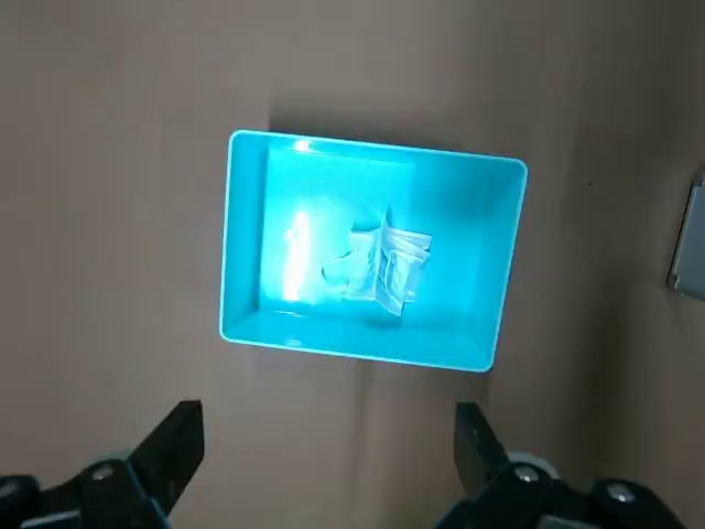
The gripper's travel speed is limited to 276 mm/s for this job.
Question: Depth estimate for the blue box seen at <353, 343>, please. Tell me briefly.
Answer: 53.1 cm or so.

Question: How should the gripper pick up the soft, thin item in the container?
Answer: Pinch a raised fold gently and lift slowly

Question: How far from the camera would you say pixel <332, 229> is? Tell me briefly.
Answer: 57.7 cm.

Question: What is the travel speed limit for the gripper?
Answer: 276 mm/s

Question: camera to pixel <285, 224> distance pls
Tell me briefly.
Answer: 57.9 cm from the camera.

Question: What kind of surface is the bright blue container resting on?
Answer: It is resting on a smooth, plain brownish-grey surface.

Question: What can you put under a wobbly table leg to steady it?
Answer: A folded piece of cardboard

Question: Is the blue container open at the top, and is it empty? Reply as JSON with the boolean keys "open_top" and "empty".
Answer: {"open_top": true, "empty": false}

